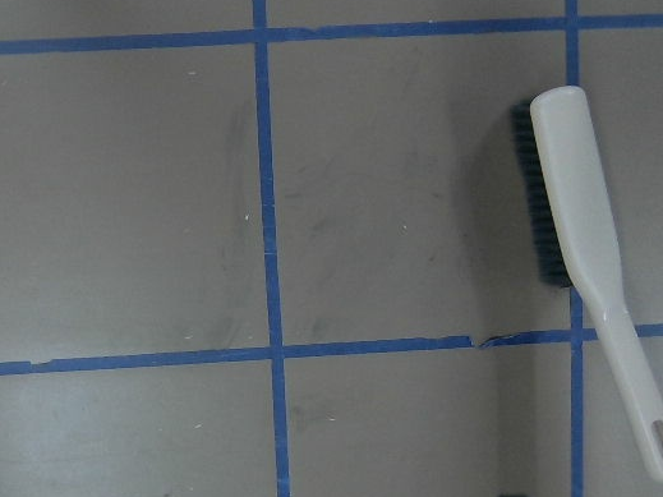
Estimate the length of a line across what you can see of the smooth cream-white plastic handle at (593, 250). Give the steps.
Physical size ≈ 27.0 cm
Endpoints: (551, 89), (653, 477)
Apparent size = √((653 − 551)² + (477 − 89)²) = 401 px
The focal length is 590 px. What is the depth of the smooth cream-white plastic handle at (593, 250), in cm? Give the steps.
Distance = focal length × physical size / apparent size = 590 × 27.0 / 401 = 39.7 cm
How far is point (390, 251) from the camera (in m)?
0.458
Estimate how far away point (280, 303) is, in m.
0.459
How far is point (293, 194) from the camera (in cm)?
45.1
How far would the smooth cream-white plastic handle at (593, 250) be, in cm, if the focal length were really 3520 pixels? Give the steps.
Distance = focal length × physical size / apparent size = 3520 × 27.0 / 401 = 237.0 cm
